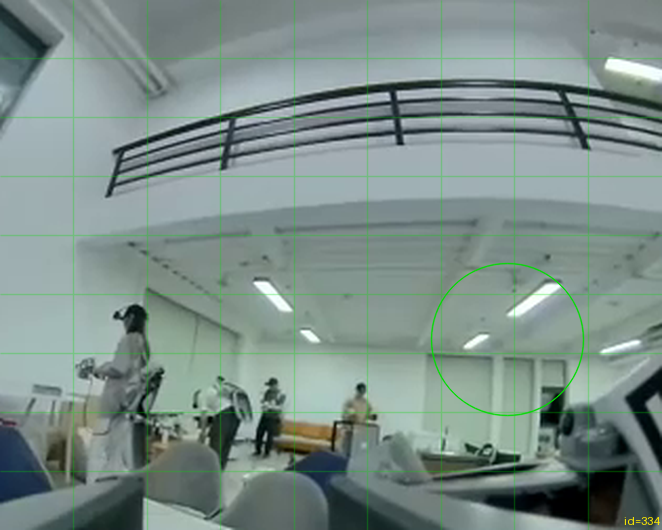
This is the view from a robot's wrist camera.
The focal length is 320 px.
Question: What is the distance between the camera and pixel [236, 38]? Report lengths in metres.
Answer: 3.32 metres

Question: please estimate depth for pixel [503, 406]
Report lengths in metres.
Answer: 4.51 metres

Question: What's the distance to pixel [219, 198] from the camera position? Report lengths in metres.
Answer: 2.41 metres

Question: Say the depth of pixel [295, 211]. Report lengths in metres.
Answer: 2.32 metres

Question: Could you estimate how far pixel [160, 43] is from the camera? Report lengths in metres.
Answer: 3.18 metres

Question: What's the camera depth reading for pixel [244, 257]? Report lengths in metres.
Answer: 3.61 metres

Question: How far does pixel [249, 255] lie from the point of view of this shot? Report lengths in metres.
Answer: 3.53 metres

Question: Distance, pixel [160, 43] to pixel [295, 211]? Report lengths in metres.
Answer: 3.01 metres

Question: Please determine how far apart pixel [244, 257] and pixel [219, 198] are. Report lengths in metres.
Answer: 1.29 metres

